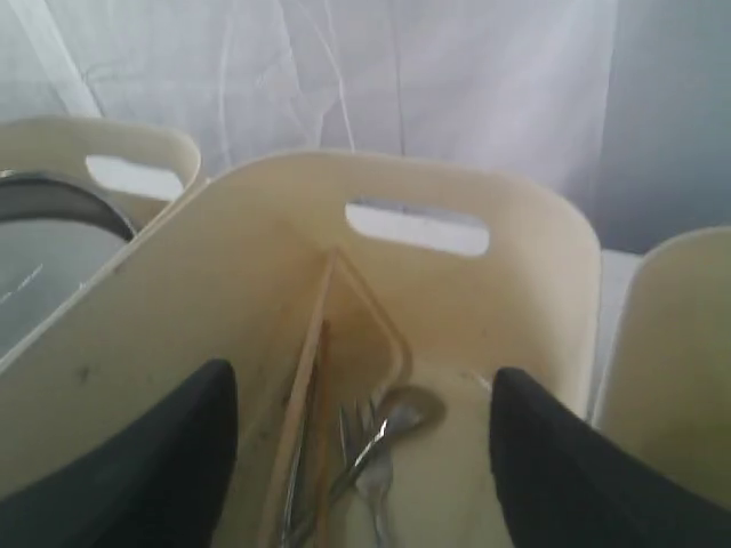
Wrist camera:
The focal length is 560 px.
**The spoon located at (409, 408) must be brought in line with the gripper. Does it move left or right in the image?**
left

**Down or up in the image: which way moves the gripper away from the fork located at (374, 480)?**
up

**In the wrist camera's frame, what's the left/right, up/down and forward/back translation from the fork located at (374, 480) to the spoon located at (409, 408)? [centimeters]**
right 2.0 cm, up 2.8 cm and forward 2.7 cm

